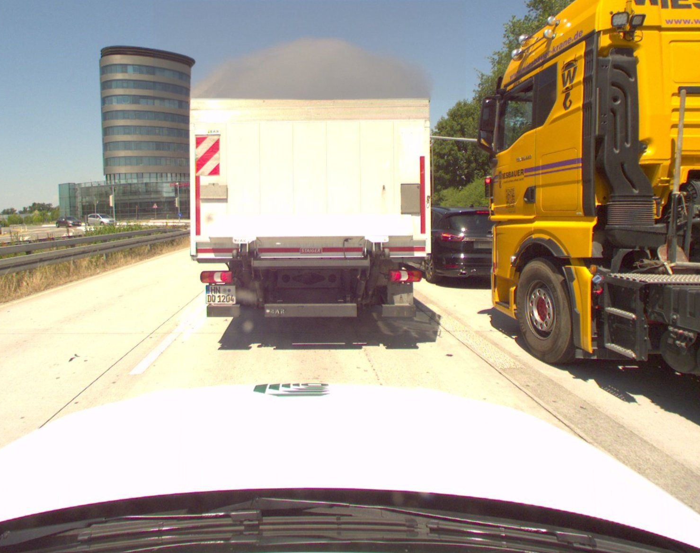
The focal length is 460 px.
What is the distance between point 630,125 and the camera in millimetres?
4215

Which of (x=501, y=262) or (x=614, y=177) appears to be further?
(x=501, y=262)

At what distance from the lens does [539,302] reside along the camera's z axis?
5.21 meters

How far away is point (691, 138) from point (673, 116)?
30cm

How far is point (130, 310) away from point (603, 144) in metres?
6.56

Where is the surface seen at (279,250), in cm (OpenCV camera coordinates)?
(-78, -28, 486)

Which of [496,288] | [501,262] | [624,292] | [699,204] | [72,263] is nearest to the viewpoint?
[624,292]

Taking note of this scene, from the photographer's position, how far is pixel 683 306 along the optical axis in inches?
143

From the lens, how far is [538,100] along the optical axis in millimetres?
4929

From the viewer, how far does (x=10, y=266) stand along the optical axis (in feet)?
27.2

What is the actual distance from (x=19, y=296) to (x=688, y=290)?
953 cm

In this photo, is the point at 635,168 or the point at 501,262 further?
the point at 501,262

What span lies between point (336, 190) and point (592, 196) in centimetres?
238

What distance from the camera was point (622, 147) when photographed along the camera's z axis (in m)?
4.20

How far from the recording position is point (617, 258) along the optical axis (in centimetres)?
513

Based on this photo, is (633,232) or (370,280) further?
(370,280)

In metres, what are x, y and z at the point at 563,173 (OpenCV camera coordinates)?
(1.96, -0.99, 4.58)

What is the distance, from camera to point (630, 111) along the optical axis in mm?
4153

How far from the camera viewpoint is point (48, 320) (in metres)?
6.22

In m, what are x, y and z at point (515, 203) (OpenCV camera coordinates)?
(1.83, -0.86, 5.51)

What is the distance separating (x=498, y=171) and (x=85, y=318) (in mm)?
6032

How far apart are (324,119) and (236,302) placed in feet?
7.48

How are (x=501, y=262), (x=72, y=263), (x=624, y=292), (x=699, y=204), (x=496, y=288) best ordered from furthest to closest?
1. (x=72, y=263)
2. (x=496, y=288)
3. (x=501, y=262)
4. (x=699, y=204)
5. (x=624, y=292)
